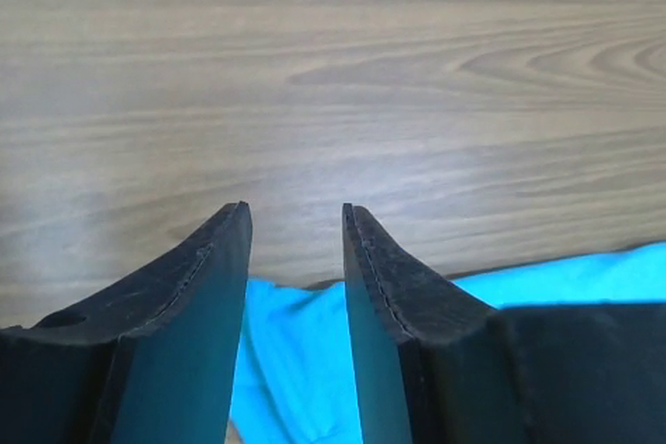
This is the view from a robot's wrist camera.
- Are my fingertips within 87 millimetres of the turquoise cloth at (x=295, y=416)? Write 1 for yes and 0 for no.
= 0
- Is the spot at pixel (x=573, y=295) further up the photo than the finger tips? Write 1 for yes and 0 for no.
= 0
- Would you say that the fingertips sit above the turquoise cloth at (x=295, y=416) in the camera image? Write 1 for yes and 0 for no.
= 1
